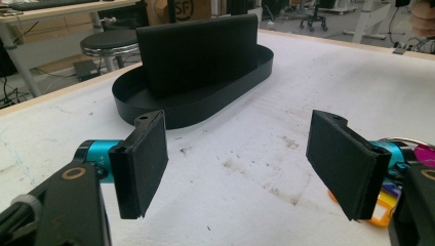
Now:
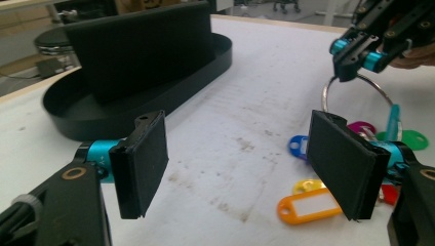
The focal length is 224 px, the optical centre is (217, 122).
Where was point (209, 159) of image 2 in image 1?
[258, 151]
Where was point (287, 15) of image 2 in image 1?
[314, 33]
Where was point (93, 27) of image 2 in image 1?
[160, 31]
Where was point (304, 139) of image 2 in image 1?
hidden
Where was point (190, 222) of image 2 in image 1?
[246, 201]
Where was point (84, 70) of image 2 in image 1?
[145, 67]
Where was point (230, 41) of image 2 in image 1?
[272, 52]
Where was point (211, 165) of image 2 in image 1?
[261, 157]
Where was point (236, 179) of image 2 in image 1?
[284, 170]
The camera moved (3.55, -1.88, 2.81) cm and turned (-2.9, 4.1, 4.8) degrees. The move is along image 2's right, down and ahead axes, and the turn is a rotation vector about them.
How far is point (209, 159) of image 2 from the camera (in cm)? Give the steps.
In image 1: (258, 151)
Lens distortion: small
With the camera's turn undone = (258, 151) rotated by (2.9, -4.1, -4.8) degrees = (243, 136)
Disparity in x = 243 - 209 = 34 px
Pixels from centre = 243 - 217 = 26 px
Depth = (focal length * move right - pixels from centre * move ahead) / disparity = (224 * 3.55 - 26 * 2.81) / 34 = (795.2 - 73.06) / 34 = 722.14 / 34 = 21.2 cm
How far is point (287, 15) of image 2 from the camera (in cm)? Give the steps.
In image 1: (314, 33)
Lens distortion: small
With the camera's turn undone = (314, 33) rotated by (2.9, -4.1, -4.8) degrees = (289, 15)
Disparity in x = 289 - 287 = 2 px, too small to triangulate
Depth ≈ 293.6 cm
